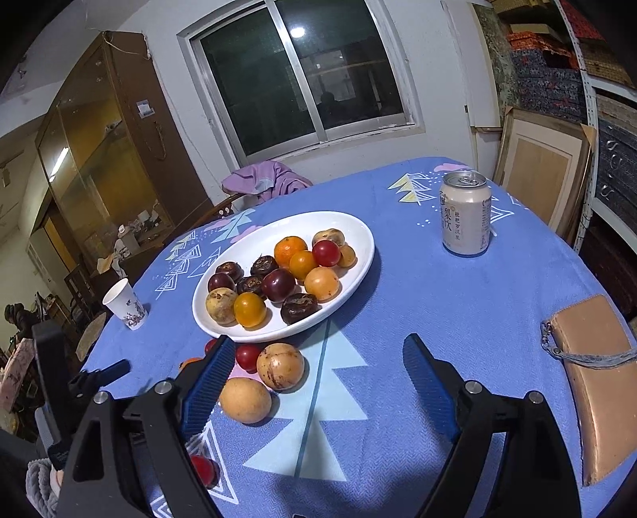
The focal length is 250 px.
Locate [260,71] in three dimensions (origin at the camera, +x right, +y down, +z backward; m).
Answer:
(-0.359, -1.196, -1.074)

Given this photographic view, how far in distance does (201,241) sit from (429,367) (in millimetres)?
626

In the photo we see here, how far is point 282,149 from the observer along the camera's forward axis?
4.541 feet

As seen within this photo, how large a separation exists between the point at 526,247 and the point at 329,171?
1249 millimetres

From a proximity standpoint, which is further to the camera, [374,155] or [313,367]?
[374,155]

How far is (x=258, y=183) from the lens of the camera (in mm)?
1100

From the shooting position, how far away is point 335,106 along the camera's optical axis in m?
1.18

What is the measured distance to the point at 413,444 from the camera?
134 millimetres

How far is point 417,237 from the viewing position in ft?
1.06

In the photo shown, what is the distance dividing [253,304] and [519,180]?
1343 millimetres

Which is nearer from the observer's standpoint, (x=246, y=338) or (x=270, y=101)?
(x=246, y=338)

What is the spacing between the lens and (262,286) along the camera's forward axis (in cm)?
28.0

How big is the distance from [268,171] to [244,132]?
1.798ft

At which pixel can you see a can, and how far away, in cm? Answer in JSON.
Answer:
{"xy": [465, 212], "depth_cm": 22.6}

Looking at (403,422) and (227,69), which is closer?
(403,422)

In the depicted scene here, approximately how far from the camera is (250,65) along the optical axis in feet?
3.44

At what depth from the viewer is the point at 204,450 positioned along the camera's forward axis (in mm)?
168

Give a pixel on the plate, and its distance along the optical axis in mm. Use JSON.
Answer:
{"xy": [364, 234], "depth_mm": 311}

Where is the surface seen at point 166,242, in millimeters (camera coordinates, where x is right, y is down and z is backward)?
(-764, -148, -1042)
